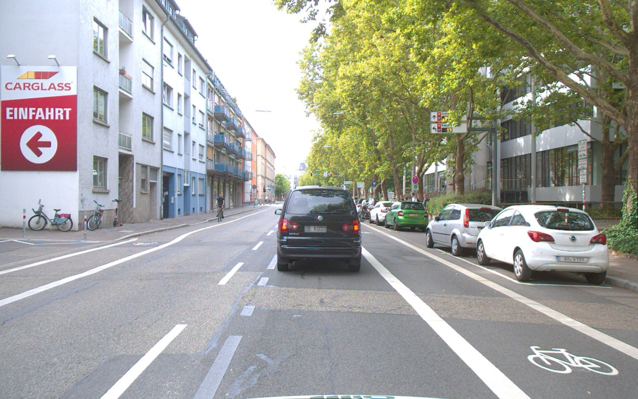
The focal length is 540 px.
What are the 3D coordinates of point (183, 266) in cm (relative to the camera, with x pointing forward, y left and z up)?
(1176, 308, -146)

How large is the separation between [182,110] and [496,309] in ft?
116

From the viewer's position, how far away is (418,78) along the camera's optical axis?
29.3 m

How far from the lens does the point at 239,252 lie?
14.6 m

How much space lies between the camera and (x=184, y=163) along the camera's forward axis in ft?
132

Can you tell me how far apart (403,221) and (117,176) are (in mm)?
14064

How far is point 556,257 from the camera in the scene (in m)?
10.3

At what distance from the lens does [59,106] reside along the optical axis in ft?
69.7

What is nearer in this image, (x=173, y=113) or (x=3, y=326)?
(x=3, y=326)

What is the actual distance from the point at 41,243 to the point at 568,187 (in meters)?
38.9

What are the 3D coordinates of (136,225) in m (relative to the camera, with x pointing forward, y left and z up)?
(26.05, 9.10, -1.37)

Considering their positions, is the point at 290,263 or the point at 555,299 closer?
the point at 555,299

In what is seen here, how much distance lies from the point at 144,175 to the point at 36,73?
988 centimetres

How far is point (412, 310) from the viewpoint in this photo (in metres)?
7.34

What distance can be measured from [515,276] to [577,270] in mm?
1329

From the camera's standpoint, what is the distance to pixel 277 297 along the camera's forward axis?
8.22 metres

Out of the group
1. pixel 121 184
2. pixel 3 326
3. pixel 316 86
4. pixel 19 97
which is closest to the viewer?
pixel 3 326

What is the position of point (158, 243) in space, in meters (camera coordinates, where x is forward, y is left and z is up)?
(17.44, 5.41, -1.47)

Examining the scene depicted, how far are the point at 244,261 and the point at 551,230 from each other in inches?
260

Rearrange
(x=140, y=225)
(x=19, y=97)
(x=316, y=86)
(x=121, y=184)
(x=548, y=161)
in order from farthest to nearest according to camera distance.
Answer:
(x=548, y=161)
(x=316, y=86)
(x=121, y=184)
(x=140, y=225)
(x=19, y=97)

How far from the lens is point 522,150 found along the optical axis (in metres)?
52.4

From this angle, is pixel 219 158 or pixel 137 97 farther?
pixel 219 158

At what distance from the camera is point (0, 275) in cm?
1075
